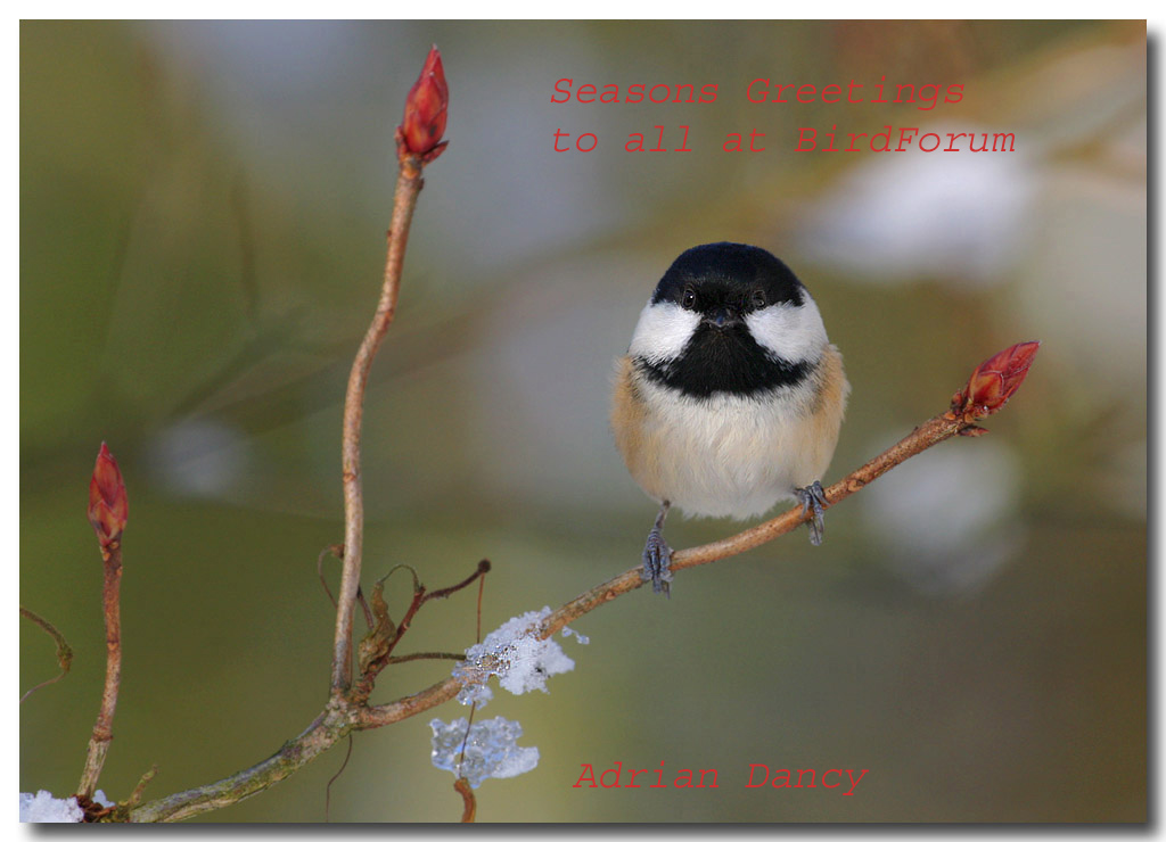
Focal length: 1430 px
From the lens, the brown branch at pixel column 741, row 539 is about 32.5 centimetres away.
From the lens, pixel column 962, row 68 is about 45.4 centimetres away.
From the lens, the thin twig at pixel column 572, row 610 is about 31.9 centimetres away.
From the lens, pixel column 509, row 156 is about 48.6 centimetres away.
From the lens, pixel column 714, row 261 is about 39.2 centimetres away.
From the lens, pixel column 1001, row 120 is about 46.9 centimetres away.
